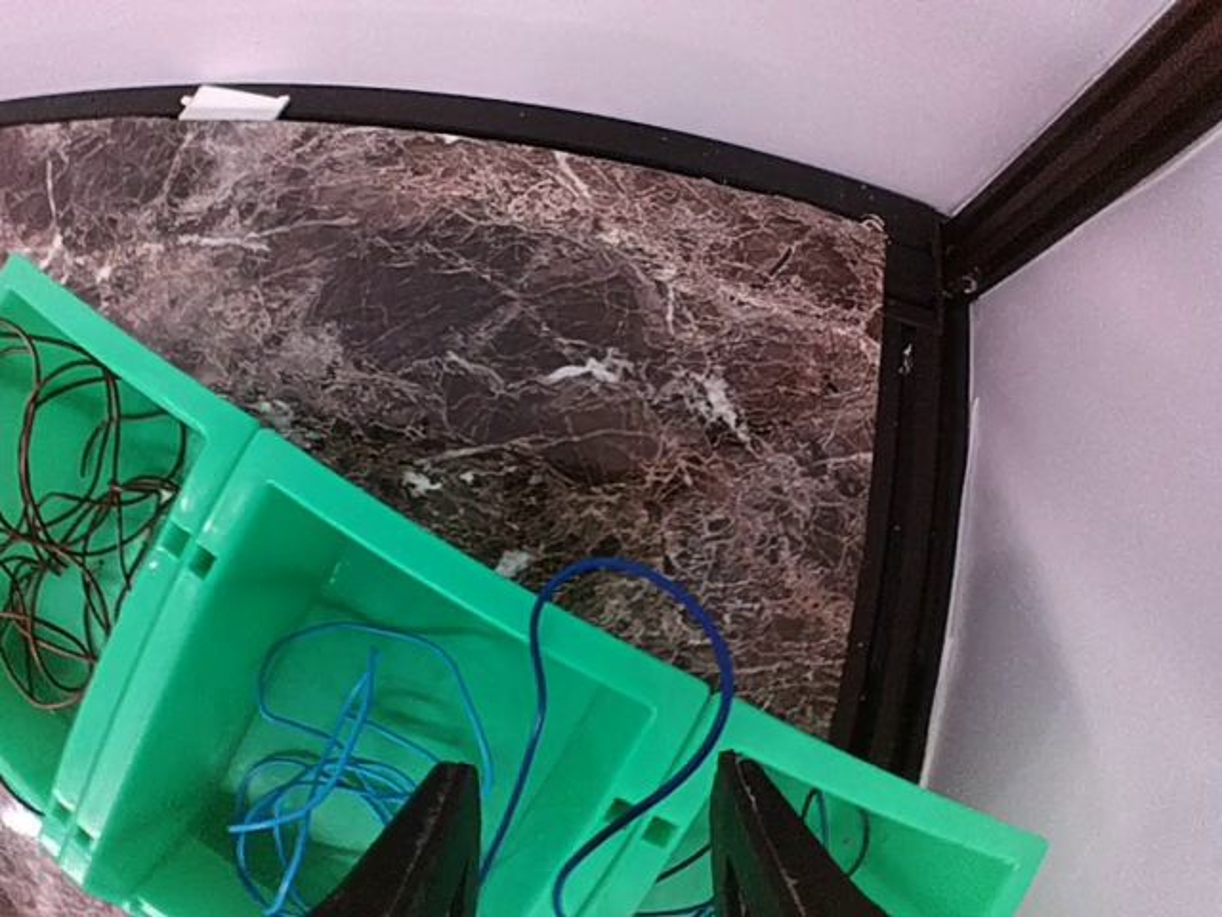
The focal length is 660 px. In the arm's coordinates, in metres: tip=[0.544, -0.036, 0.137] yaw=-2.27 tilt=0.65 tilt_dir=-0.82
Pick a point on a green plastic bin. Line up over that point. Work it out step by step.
Green plastic bin: at (35, 304)
Where the gripper would land: (565, 688)
Error right in the picture ~ -0.161 m
Error up in the picture ~ 0.106 m
Picture right, in the arm's axes = (cos(yaw), sin(yaw)) = (cos(-2.27), sin(-2.27)) = (-0.644, -0.765)
Picture up, in the arm's axes = (-sin(yaw), cos(yaw)) = (0.765, -0.644)
Move = error right * picture right + error up * picture up = -0.161 * (-0.644, -0.765) + 0.106 * (0.765, -0.644) = (0.185, 0.055) m
New position = tip + move = (0.544, -0.036) + (0.185, 0.055) = (0.729, 0.019) m
Length of the move = sqrt(0.185**2 + 0.055**2) = 0.193 m
Lined up already (within 0.02 m)? 0.193 >= 0.02, so no
